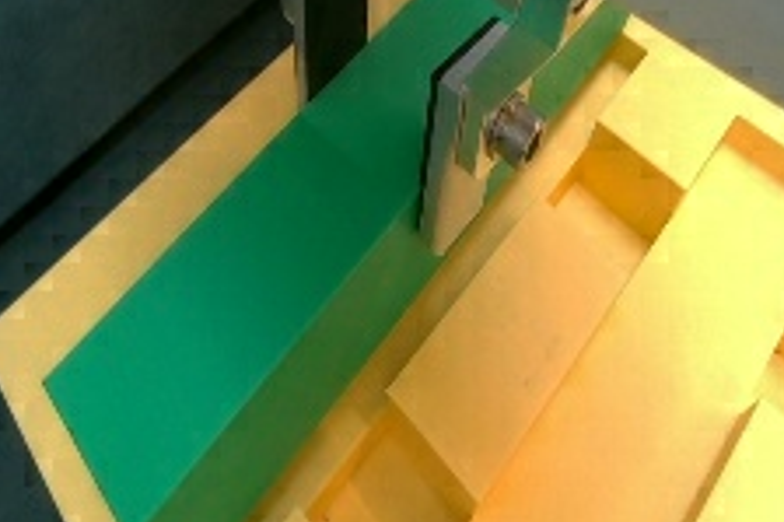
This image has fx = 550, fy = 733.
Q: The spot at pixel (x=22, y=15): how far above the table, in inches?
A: 1.8 inches
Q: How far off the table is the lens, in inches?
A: 7.8 inches
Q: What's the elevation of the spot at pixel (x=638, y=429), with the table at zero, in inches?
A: 1.7 inches
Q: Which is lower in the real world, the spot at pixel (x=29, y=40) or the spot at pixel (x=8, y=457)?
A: the spot at pixel (x=8, y=457)
